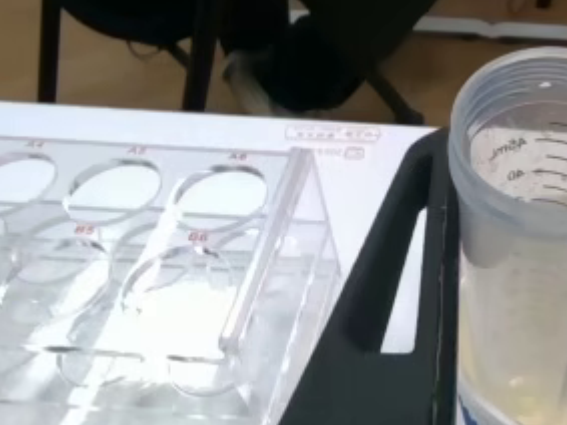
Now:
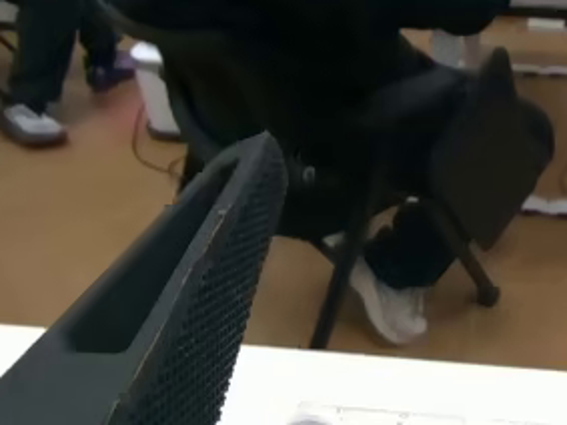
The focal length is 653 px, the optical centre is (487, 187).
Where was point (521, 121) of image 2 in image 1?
out of view
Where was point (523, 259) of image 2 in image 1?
[453, 85]
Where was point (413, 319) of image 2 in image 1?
hidden
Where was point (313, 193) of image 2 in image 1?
out of view
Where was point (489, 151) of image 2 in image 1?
out of view
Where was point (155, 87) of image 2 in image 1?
out of view
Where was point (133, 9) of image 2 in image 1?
out of view
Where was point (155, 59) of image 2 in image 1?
out of view
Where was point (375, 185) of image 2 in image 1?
out of view
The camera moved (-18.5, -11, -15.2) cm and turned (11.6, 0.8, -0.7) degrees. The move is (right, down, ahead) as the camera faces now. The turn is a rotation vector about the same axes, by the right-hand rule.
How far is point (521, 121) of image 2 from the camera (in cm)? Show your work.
Match in image 1: out of view, so can't triangulate
Depth by eye ≈ 120.0 cm
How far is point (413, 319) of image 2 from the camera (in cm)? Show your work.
Match in image 1: hidden, so can't triangulate
Depth by eye ≈ 142.0 cm
